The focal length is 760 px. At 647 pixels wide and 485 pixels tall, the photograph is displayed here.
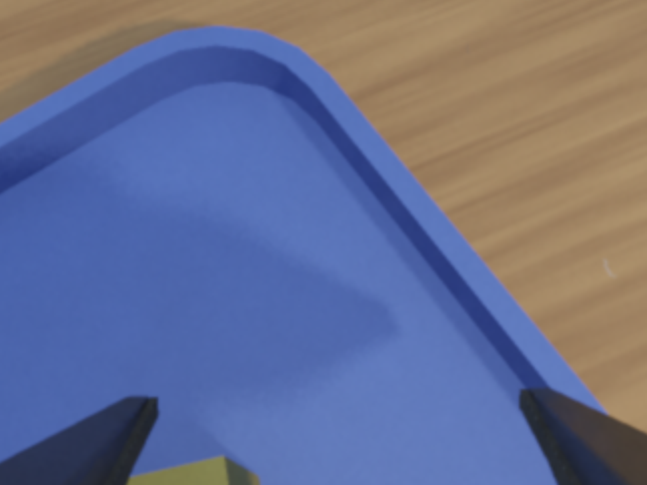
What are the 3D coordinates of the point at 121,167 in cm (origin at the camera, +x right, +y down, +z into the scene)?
(-5.6, -2.1, 21.4)

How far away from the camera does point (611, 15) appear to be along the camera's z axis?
0.225 meters

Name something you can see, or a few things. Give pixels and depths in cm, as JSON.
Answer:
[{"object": "tray", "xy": [227, 309], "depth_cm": 19.6}]

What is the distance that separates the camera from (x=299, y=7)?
23.4 cm

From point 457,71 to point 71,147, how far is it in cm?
11.2

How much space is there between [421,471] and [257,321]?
5.5 centimetres

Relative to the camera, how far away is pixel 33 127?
0.658 feet

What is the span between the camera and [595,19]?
0.736 ft

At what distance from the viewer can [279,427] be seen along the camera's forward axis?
0.184 metres

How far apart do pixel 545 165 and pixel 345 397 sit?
0.084 m

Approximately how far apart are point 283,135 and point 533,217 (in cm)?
7.2

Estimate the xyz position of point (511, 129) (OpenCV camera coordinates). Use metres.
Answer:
(0.053, -0.032, 0.213)

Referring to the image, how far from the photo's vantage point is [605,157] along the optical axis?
207 mm

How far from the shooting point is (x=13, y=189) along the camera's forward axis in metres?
0.214

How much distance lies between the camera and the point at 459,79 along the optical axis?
0.722ft
